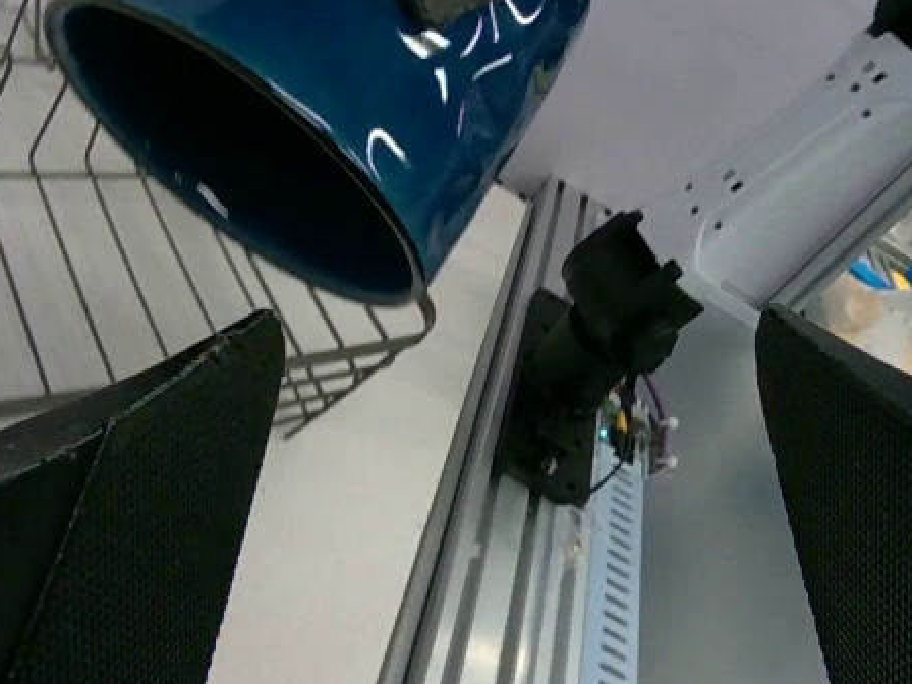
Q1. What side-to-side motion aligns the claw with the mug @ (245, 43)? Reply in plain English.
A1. Taken left-right from the claw, the mug is located 4.2 cm left.

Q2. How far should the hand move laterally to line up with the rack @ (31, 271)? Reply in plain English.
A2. The arm's lateral step to align the jaws with the rack @ (31, 271) is 26.8 cm left.

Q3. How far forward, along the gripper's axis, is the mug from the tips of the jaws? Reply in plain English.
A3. Only counting the approach direction, the mug is forward of the fingertip plane by 2.2 cm.

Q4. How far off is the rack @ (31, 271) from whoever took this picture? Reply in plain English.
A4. The distance between the lens and the rack @ (31, 271) is 43.6 cm.

